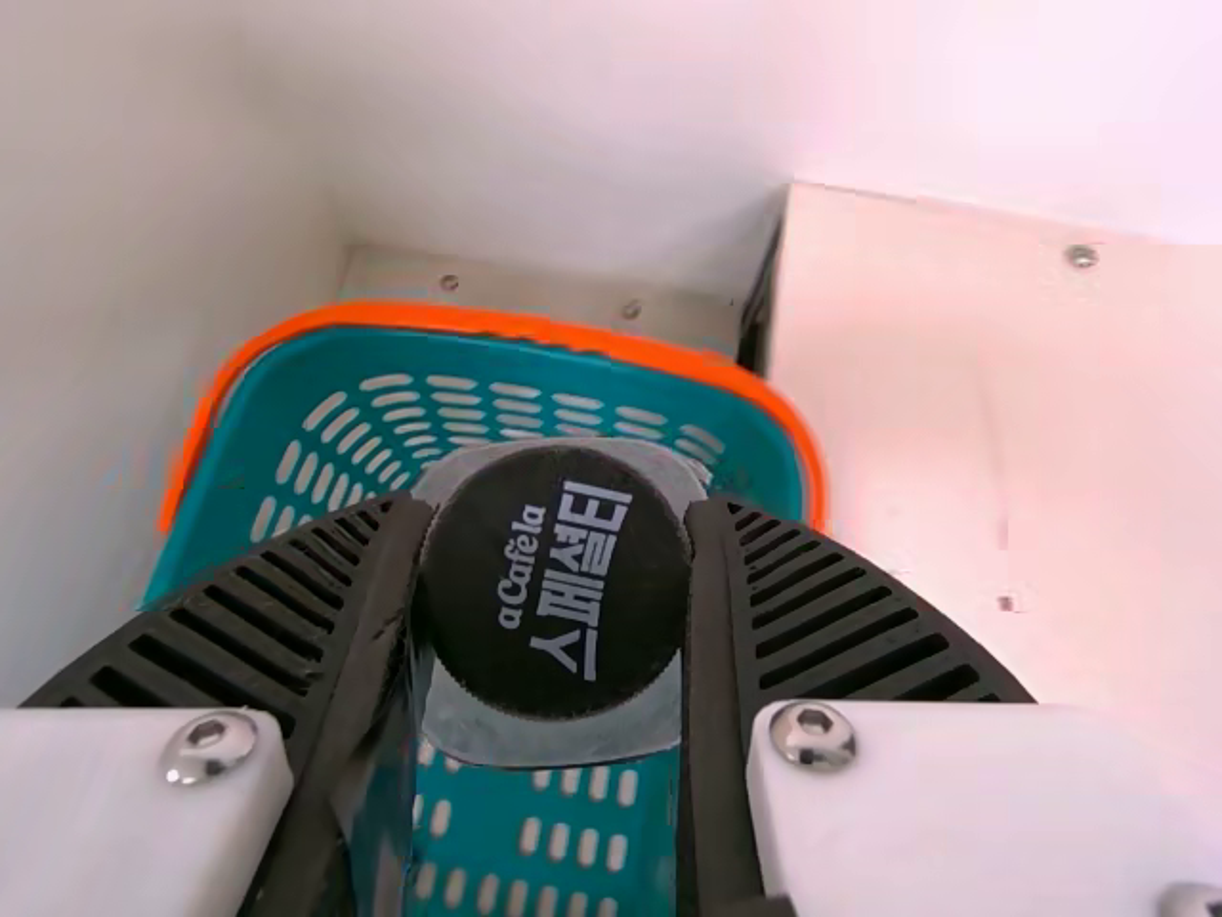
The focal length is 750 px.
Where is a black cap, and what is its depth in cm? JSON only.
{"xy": [558, 558], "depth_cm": 10.3}
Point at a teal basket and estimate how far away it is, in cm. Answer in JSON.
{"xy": [340, 411], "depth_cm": 39.5}
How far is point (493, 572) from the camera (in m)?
0.10
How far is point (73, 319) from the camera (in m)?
0.34
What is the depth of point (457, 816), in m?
0.45
